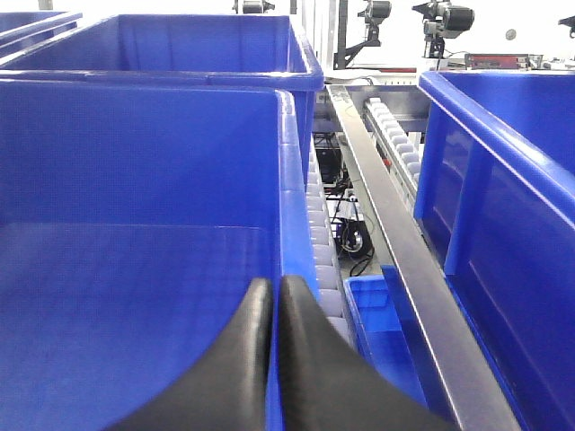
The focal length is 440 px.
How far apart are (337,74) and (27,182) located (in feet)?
2.684

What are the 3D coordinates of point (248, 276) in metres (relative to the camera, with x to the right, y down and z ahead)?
(-0.028, 0.075, 0.417)

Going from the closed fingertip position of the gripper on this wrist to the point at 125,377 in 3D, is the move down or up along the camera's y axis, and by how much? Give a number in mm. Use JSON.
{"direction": "down", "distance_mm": 98}

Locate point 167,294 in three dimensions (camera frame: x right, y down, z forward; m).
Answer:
(-0.098, 0.087, 0.394)

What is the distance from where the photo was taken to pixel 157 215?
0.480 m

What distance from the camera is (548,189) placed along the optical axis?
246 mm

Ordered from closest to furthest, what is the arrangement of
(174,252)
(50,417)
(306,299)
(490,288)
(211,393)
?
(211,393)
(306,299)
(50,417)
(490,288)
(174,252)

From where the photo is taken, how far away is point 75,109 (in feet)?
1.379

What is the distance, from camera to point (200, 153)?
0.447 metres

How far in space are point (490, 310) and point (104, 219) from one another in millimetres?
382

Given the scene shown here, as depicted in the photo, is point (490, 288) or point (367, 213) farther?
point (367, 213)

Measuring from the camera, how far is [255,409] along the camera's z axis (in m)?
0.062

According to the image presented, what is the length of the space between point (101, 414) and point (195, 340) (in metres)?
0.082

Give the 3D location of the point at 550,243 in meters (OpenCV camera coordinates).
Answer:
(0.170, 0.029, 0.280)

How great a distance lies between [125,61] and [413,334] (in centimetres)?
72.5

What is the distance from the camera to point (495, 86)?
1.500 ft

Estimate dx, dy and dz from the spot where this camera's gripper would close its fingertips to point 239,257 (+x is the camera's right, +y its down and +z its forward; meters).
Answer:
(-0.039, 0.030, 0.320)

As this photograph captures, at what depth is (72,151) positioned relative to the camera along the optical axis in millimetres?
441

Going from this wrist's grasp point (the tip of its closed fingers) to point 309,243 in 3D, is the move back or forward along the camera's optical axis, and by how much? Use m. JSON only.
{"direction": "forward", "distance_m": 0.093}

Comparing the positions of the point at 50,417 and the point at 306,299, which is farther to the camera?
the point at 50,417

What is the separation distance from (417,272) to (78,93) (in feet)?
1.128

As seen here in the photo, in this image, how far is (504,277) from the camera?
338 mm

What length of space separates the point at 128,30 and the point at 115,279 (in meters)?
0.564

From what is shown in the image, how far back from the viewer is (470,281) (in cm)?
39.7

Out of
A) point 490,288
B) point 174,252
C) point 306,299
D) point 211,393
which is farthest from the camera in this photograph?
point 174,252

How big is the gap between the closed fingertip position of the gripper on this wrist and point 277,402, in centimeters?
13.8

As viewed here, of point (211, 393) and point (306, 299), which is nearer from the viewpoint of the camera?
point (211, 393)
